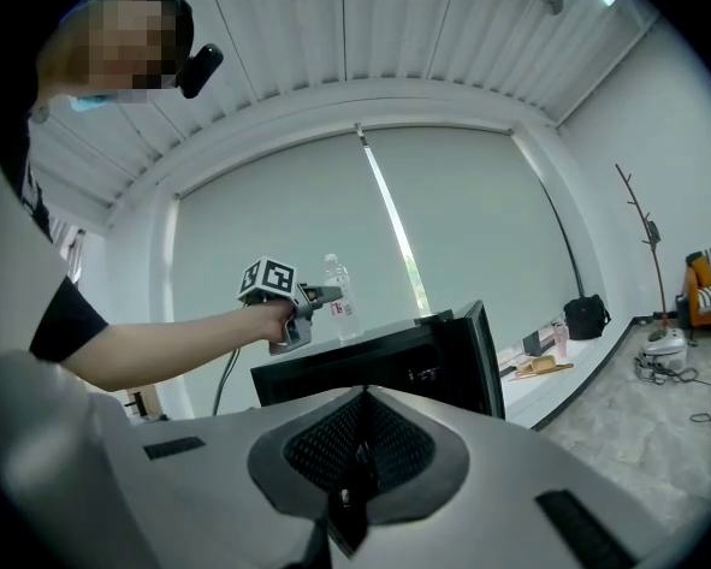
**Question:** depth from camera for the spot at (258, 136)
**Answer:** 112.5 cm.

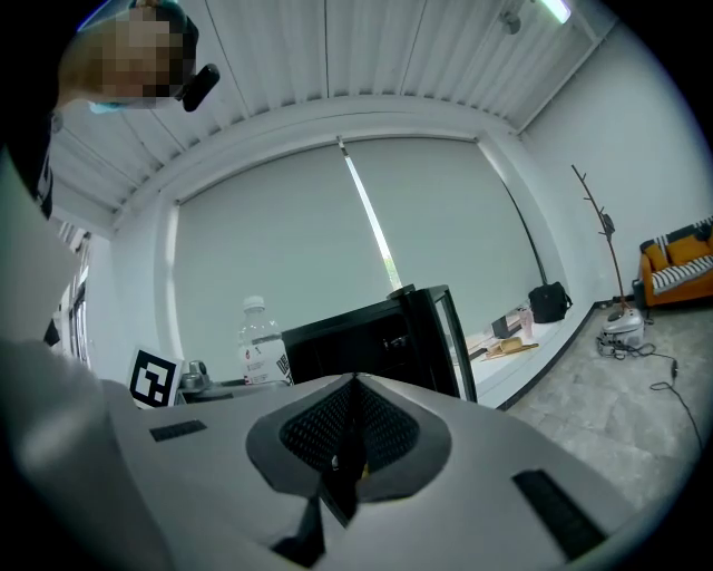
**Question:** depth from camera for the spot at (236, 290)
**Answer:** 104.6 cm.

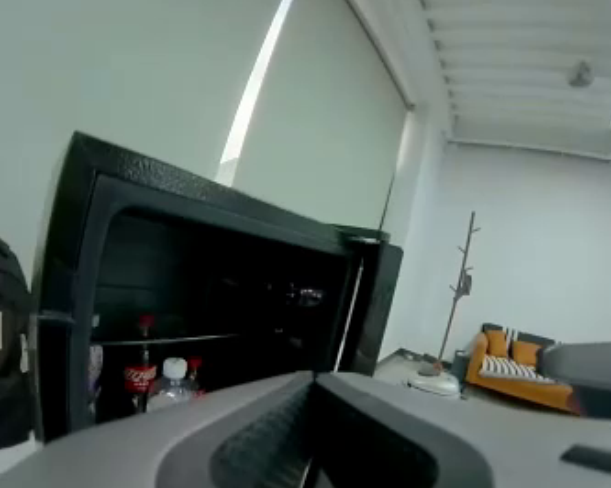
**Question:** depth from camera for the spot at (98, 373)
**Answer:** 37.6 cm.

